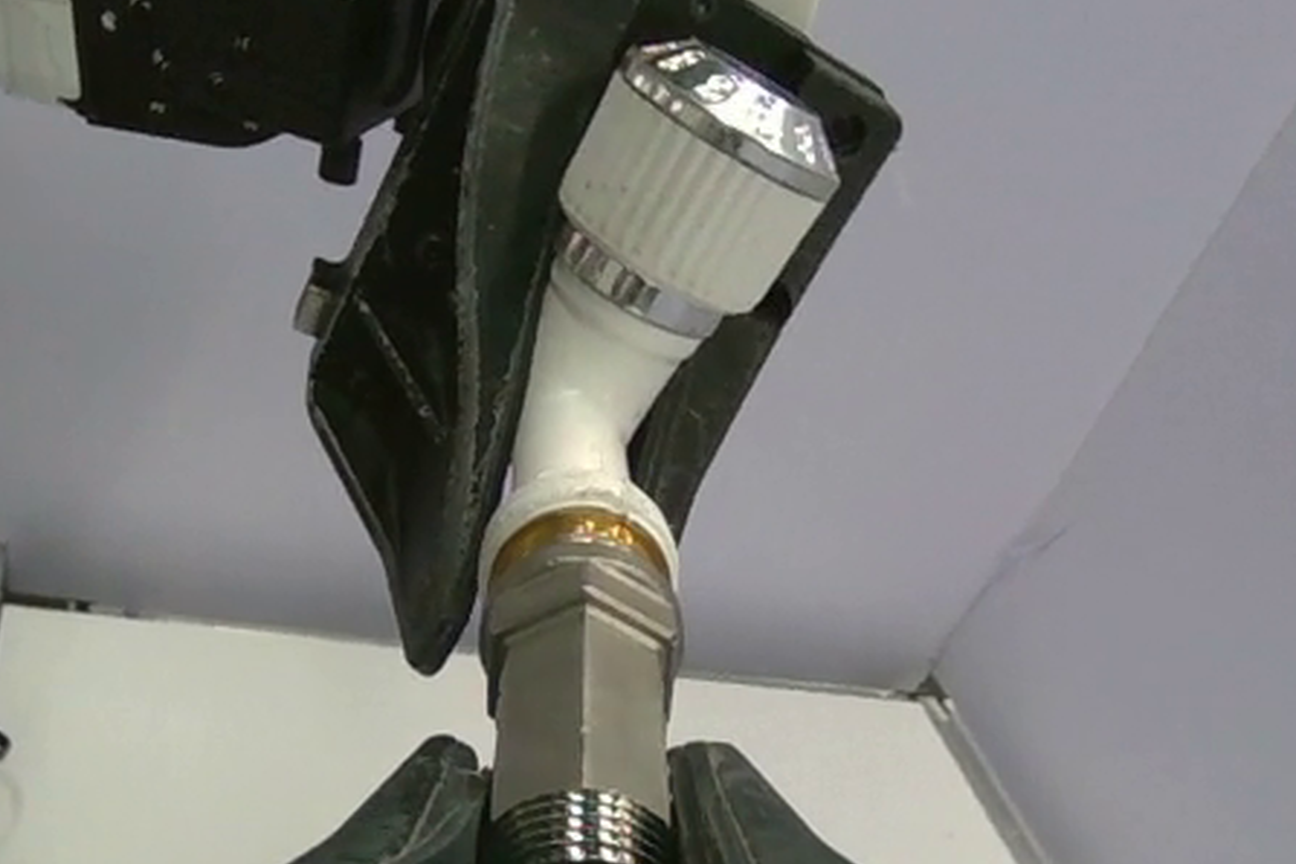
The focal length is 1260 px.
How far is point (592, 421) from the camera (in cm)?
19.4
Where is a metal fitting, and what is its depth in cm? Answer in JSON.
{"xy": [578, 621], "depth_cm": 15.0}
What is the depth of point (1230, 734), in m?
0.801
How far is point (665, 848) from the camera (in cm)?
12.4
